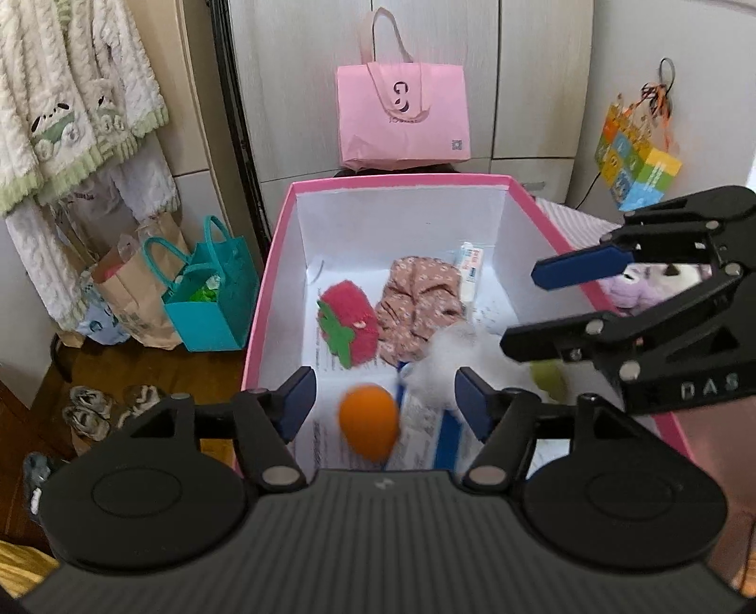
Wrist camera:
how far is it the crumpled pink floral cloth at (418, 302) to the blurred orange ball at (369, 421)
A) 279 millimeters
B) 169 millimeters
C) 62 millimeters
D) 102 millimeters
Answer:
D)
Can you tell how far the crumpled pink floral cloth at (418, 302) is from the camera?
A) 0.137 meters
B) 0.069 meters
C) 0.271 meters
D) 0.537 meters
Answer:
C)
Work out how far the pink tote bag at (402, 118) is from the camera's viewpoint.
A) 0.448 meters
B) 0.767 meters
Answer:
B)
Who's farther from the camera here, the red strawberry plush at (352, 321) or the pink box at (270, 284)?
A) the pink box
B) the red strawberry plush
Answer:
B)
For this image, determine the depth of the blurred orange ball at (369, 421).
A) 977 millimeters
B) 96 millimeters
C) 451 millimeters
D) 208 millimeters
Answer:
D)
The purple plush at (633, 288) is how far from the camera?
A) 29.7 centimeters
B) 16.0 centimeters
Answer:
A)
